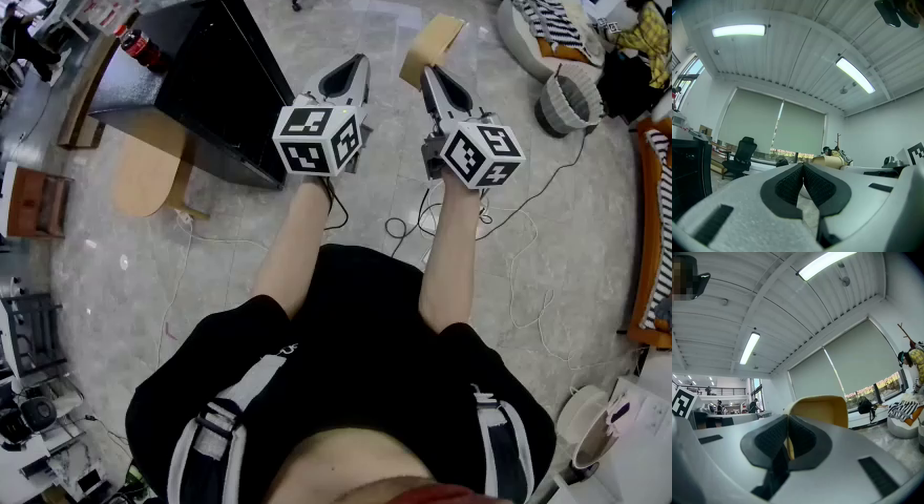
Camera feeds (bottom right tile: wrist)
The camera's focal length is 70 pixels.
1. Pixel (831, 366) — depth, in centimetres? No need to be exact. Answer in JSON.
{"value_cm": 220}
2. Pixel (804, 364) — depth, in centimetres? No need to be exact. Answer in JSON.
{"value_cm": 282}
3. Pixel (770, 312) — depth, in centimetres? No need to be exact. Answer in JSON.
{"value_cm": 117}
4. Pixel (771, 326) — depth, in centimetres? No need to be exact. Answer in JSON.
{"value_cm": 149}
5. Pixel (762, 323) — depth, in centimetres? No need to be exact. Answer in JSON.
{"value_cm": 134}
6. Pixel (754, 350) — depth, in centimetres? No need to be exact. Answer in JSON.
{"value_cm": 197}
